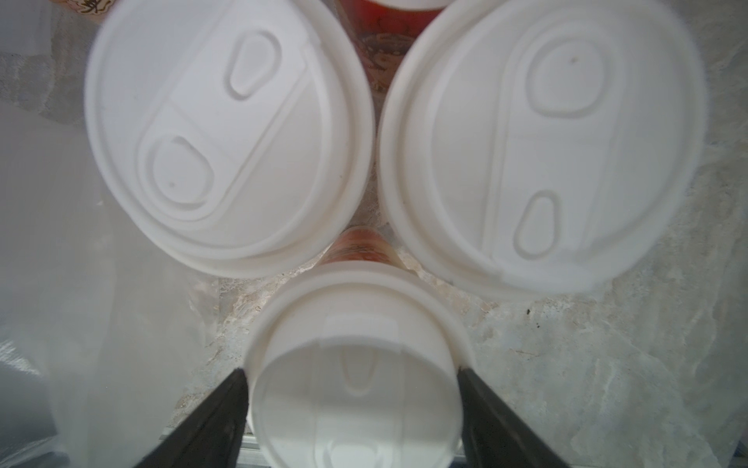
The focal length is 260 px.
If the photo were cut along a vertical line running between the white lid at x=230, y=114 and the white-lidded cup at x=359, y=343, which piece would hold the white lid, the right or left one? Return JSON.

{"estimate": "left"}

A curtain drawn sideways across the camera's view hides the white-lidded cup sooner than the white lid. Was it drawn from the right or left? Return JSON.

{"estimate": "right"}

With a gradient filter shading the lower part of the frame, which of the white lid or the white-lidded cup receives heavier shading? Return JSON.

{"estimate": "the white-lidded cup"}

